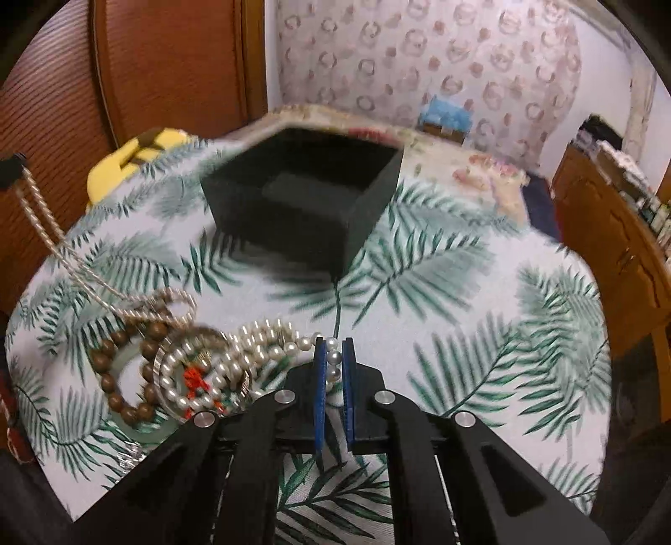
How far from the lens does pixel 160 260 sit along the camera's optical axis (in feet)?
0.640

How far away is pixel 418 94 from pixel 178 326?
2.052m

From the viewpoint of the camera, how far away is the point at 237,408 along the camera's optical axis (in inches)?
4.94

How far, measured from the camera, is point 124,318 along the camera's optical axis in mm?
151

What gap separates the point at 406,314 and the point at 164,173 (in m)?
0.371

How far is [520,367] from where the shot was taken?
0.143 metres

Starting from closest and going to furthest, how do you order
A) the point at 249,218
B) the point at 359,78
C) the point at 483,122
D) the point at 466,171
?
the point at 249,218
the point at 466,171
the point at 483,122
the point at 359,78

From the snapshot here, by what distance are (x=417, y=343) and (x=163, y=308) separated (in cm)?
17.5

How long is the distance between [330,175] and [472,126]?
1.881 metres

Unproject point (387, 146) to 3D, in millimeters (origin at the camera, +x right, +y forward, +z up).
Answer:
(49, 209, 124)

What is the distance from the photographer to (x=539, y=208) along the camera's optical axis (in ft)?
2.555

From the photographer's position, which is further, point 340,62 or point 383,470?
point 340,62

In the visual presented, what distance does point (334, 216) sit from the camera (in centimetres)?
14.1

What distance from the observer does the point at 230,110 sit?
978 mm

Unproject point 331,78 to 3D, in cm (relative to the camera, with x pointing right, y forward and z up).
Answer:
(-1.8, 156.2, 159.8)

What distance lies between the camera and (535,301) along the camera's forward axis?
176mm

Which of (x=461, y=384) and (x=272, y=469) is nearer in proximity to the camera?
(x=272, y=469)
